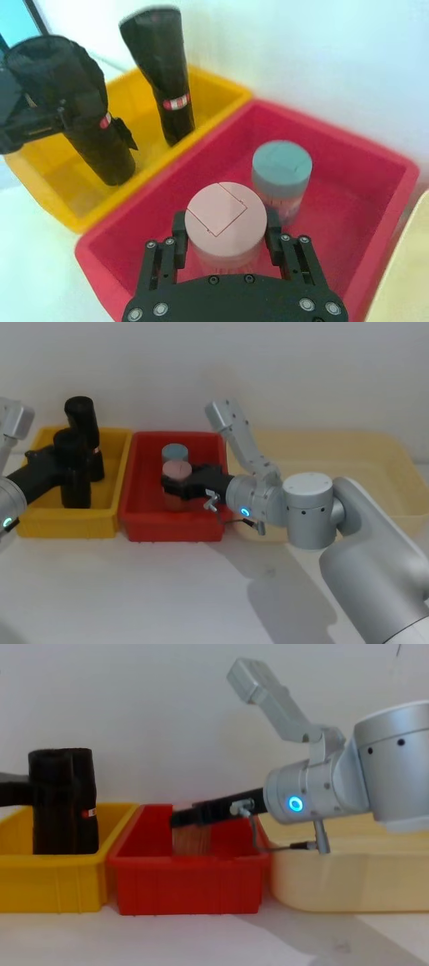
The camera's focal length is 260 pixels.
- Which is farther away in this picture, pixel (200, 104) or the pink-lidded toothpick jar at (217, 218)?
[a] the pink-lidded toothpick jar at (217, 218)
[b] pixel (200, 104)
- b
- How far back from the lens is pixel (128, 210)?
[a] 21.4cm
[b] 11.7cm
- a
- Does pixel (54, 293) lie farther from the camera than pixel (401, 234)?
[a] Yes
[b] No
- a
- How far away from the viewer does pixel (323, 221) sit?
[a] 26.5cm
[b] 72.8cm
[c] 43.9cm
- a
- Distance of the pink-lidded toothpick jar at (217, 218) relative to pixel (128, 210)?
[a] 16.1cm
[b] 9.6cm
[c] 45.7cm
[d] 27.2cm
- b
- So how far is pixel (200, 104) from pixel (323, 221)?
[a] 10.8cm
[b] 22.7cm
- b
